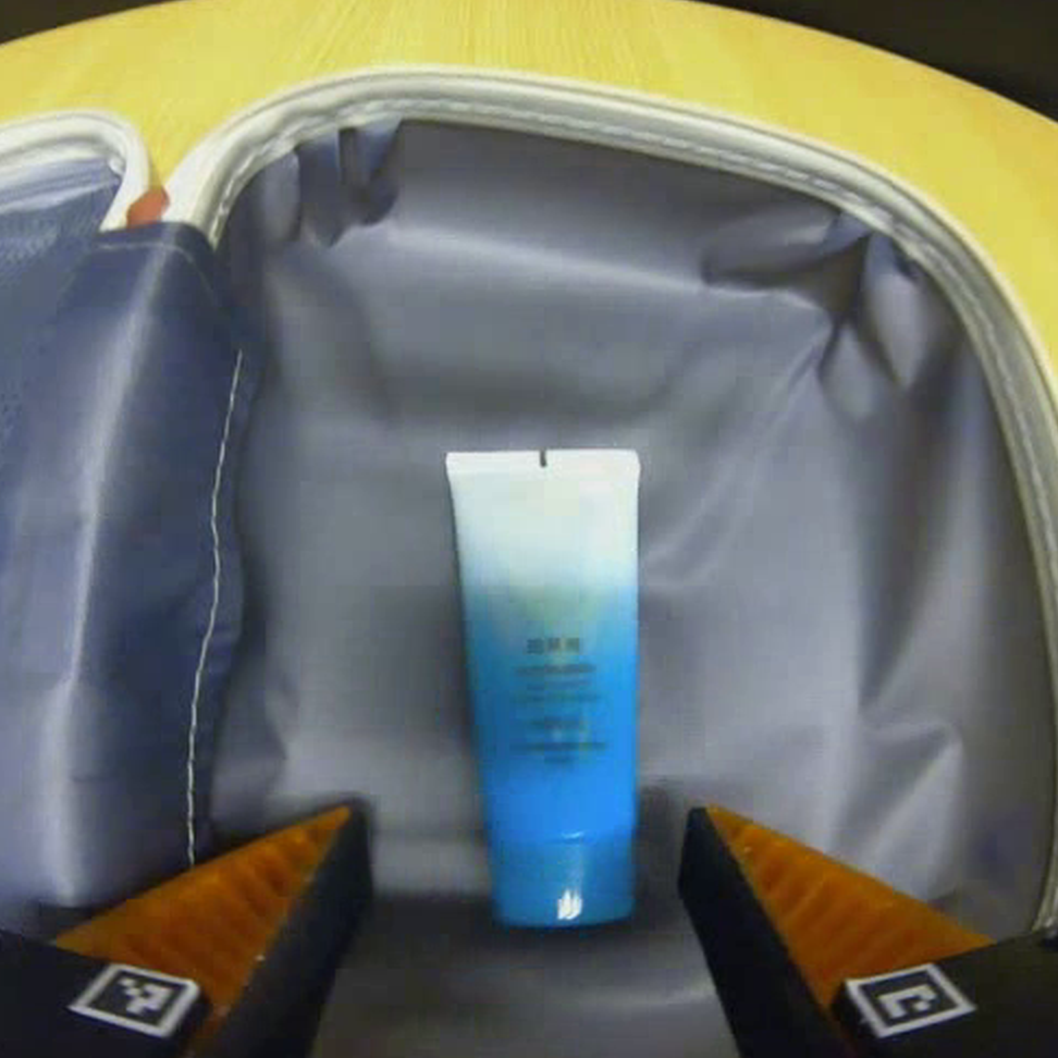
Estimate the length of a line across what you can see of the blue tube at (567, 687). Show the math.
Physical size ≈ 3.8 cm
Edge pixels: (466, 687), (641, 687)
Size in pixels = 641 - 466 = 175 px
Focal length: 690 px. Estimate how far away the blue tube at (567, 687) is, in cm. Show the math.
Distance from the camera = focal length · physical size / size in pixels = 690 · 3.8 / 175 = 15.0 cm
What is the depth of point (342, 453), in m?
0.165
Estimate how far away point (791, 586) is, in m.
0.176
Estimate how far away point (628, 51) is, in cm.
25.5
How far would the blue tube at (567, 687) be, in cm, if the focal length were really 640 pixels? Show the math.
Distance from the camera = focal length · physical size / size in pixels = 640 · 3.8 / 175 = 13.9 cm
